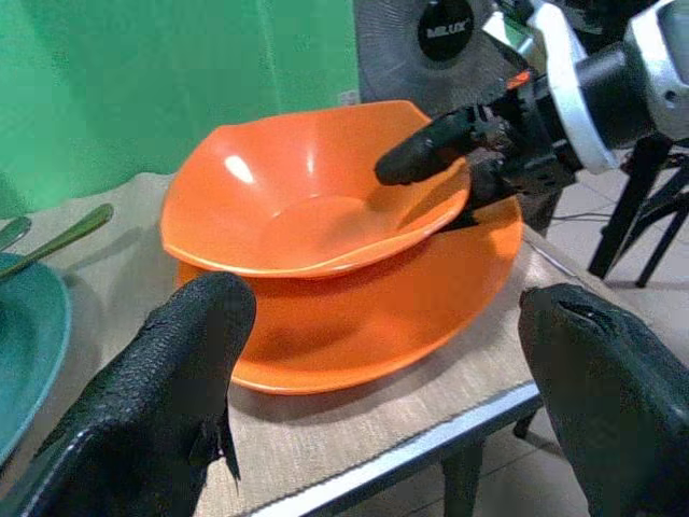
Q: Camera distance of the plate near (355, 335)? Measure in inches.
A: 9.8 in
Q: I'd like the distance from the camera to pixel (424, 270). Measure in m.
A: 0.280 m
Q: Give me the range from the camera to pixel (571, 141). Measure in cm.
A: 20.0 cm
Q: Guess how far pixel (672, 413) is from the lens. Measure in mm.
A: 60 mm
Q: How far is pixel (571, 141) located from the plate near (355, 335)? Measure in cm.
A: 14.6 cm
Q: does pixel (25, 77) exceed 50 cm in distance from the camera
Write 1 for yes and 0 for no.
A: 0
